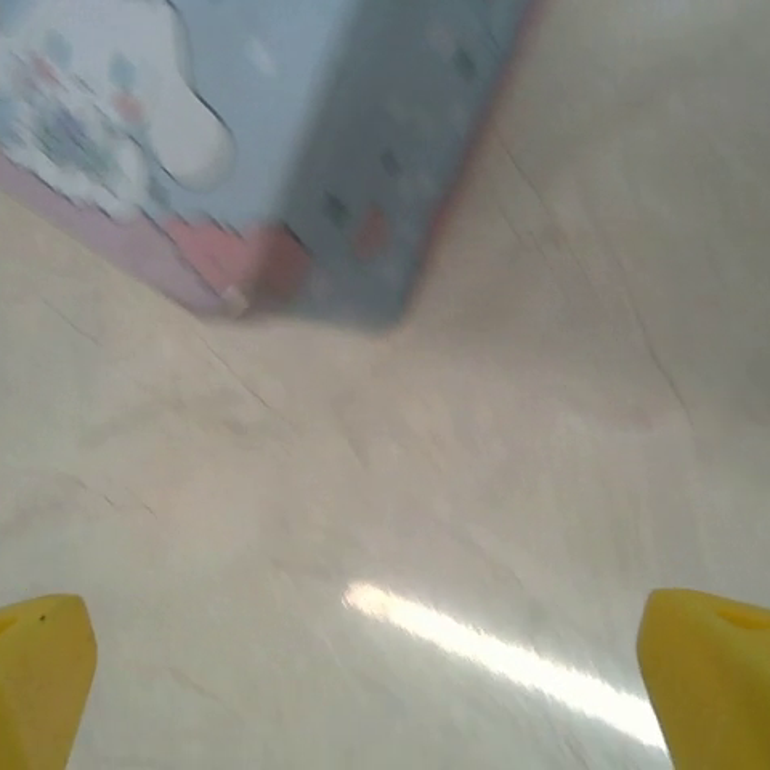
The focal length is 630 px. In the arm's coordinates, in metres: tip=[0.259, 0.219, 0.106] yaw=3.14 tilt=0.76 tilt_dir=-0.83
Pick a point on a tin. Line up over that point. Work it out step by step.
Tin: pixel (251, 145)
Spot straight below the gripper: (551, 534)
Offset right in the picture ≈ -0.040 m
Offset up in the picture ≈ 0.091 m
Picture right, in the arm's axes = (cos(yaw), sin(yaw)) = (cos(3.14), sin(3.14)) = (-1.000, 0.002)
Picture up, in the arm's axes = (-sin(yaw), cos(yaw)) = (-0.002, -1.000)
Move = offset right · picture right + offset up · picture up = -0.040 · (-1.000, 0.002) + 0.091 · (-0.002, -1.000) = (0.040, -0.091) m
Target = tip + move = (0.259, 0.219) + (0.040, -0.091) = (0.299, 0.128) m
Distance to move = √(0.040² + (-0.091)²) = 0.099 m
Already lined up (within 0.02 m)? 0.099 ≥ 0.02, so no
